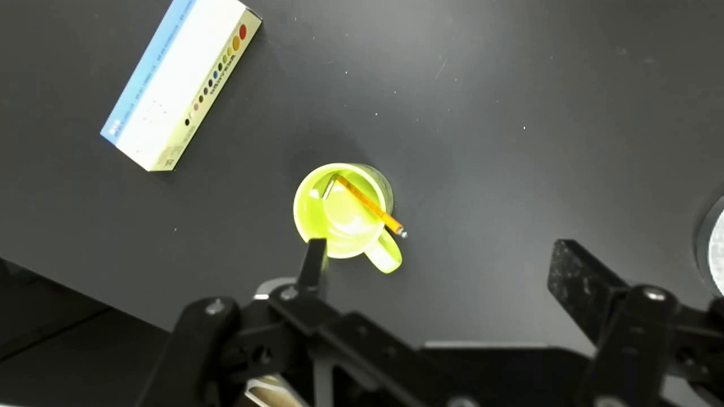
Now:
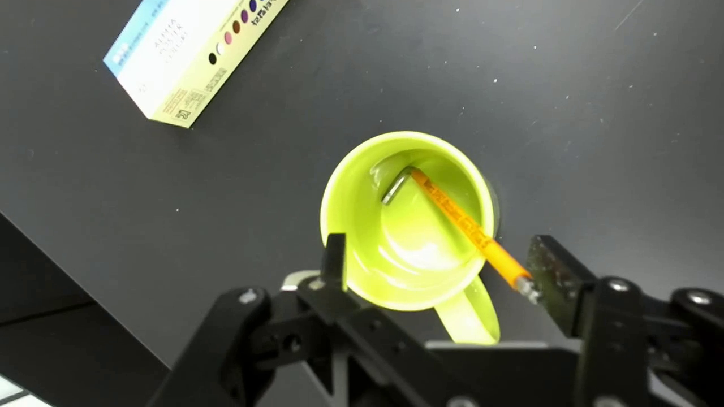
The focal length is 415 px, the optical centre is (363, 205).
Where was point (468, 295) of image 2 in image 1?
[381, 242]
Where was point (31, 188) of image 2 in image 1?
[39, 236]
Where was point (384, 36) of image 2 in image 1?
[303, 92]
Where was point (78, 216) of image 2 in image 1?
[89, 249]
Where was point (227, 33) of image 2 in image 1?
[196, 104]
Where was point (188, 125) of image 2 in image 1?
[171, 168]
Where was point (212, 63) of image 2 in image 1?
[187, 125]
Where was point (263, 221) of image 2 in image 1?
[243, 225]
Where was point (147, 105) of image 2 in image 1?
[145, 162]
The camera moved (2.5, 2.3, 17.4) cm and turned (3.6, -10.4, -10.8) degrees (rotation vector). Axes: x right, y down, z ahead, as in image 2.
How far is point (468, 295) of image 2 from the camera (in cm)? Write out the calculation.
Same point in image 1: (381, 242)
Lens distortion: small
With the camera's turn undone = (381, 242) rotated by (-3.6, 10.4, 10.8) degrees = (448, 280)
Shift in x = 448 - 468 = -20 px
Pixels from centre = 448 - 363 = 85 px
Depth = (focal length × move right - pixels from centre × move ahead) / shift = (415 × 2.5 - 85 × 17.4) / (-20) = (1037.5 - 1479) / (-20) = -441.5 / (-20) = 22.1 cm
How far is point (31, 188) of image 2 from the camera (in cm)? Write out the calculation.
Same point in image 1: (39, 236)
Lens distortion: small
With the camera's turn undone = (39, 236) rotated by (-3.6, 10.4, 10.8) degrees = (143, 209)
Shift in x = 143 - 31 = 112 px
Pixels from centre = 143 - 363 = -220 px
Depth = (focal length × move right - pixels from centre × move ahead) / shift = (415 × 2.5 - (-220) × 17.4) / 112 = (1037.5 - (-3828)) / 112 = 4865.5 / 112 = 43.4 cm
